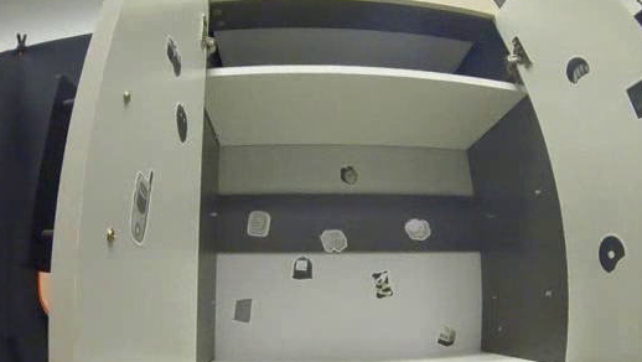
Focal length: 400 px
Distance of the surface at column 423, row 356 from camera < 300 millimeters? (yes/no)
no
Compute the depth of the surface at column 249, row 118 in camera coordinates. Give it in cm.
about 69.9 centimeters
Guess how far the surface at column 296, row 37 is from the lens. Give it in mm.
about 710 millimeters
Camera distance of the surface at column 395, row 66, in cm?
about 80.5 centimeters
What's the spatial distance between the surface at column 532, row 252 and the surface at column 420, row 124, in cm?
about 32.1 centimeters
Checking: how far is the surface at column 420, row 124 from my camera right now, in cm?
about 72.5 centimeters
